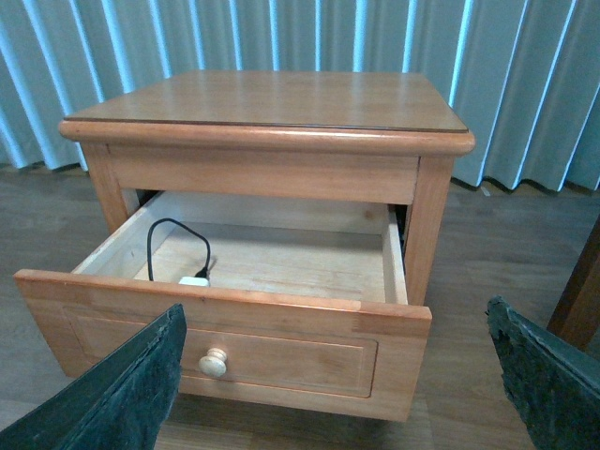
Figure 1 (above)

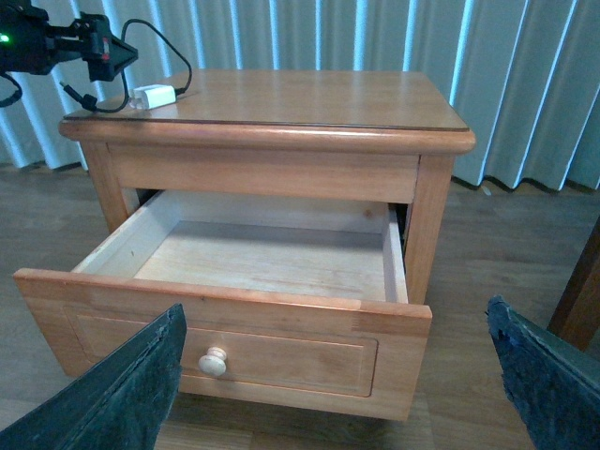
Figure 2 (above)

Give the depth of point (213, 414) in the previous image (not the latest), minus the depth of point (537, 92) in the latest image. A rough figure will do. -52 centimeters
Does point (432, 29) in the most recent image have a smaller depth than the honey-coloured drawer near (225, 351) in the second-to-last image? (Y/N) N
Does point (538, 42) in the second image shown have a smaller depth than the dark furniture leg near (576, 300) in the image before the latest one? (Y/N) N
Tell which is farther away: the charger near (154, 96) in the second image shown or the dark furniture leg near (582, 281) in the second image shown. the dark furniture leg
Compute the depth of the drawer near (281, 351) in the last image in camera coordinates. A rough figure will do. approximately 33 centimeters
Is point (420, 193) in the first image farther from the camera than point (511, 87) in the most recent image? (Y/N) N
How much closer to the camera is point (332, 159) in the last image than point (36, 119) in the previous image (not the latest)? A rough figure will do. 95 centimeters
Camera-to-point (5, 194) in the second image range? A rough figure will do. approximately 134 centimeters
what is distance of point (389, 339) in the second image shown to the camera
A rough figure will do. approximately 30 centimeters
